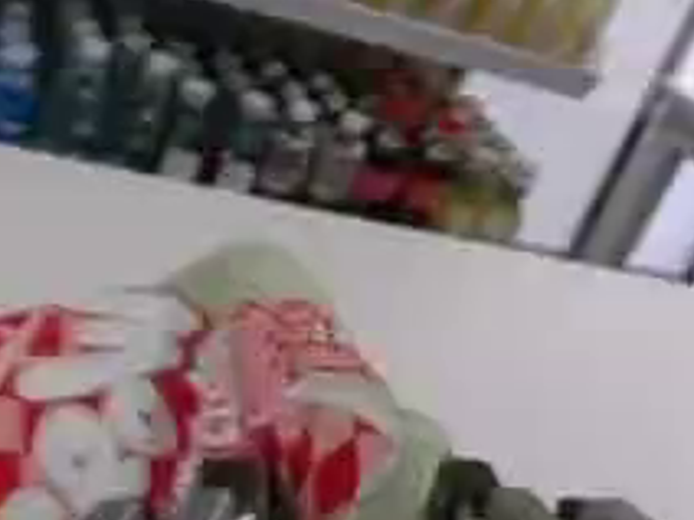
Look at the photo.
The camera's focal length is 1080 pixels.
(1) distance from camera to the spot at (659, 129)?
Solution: 137.2 cm.
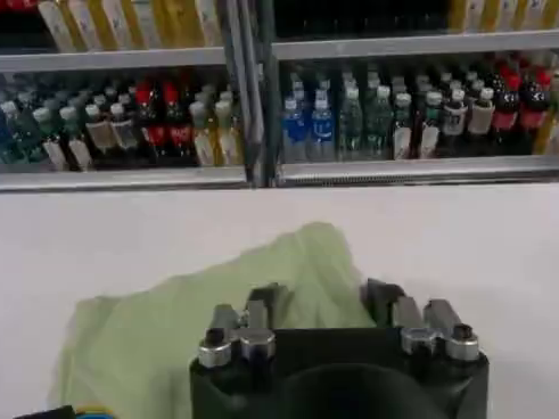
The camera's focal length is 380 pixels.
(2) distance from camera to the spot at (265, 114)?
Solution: 98.4 cm.
